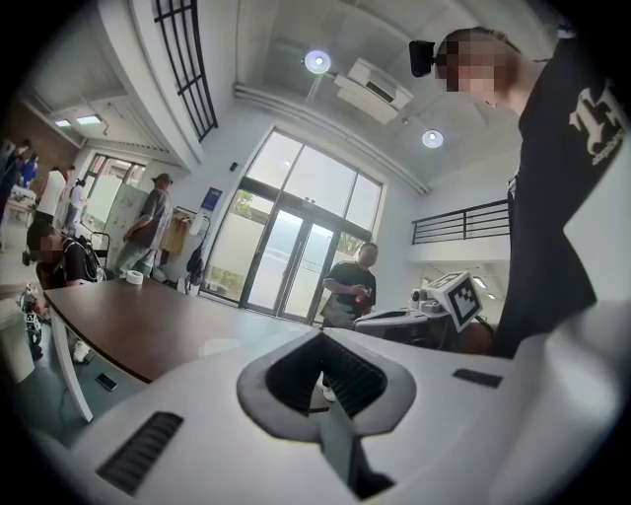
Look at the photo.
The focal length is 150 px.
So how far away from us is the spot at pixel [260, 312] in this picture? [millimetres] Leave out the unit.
2974
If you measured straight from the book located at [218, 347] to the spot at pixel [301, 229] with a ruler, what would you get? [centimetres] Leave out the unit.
301.6
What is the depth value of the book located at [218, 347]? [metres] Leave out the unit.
0.502
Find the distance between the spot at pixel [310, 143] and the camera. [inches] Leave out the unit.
138.6
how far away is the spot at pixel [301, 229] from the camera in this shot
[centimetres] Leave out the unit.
336.9
